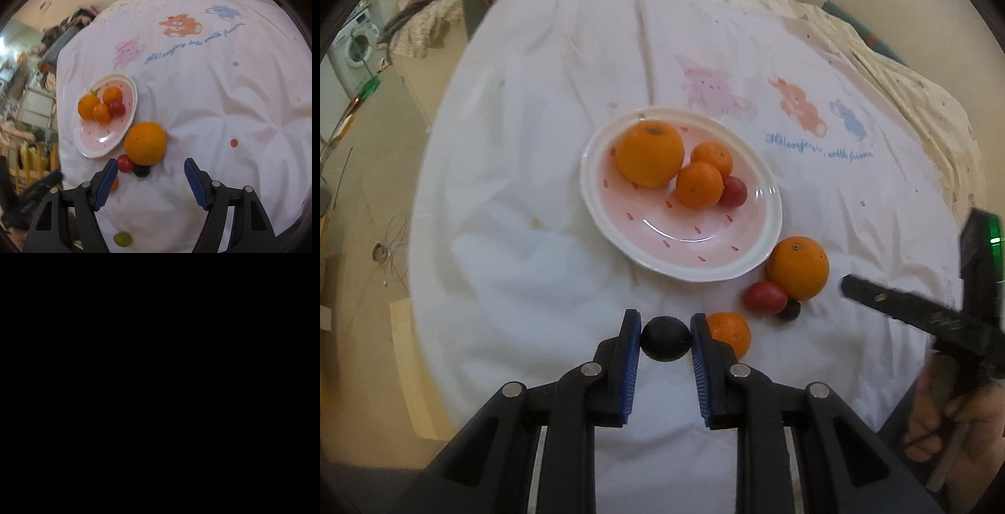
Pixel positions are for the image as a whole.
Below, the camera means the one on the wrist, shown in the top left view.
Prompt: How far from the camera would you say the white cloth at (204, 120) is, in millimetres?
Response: That's 156 millimetres.

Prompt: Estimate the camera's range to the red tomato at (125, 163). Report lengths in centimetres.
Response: The depth is 17.9 centimetres.

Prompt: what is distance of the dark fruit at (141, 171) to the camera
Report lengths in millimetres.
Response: 173 millimetres or so.

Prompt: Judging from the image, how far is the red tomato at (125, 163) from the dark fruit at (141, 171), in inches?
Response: Just about 1.1 inches.

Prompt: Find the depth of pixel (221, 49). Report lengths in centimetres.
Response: The camera is 15.7 centimetres from pixel (221, 49).

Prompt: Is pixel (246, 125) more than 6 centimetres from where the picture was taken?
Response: Yes.

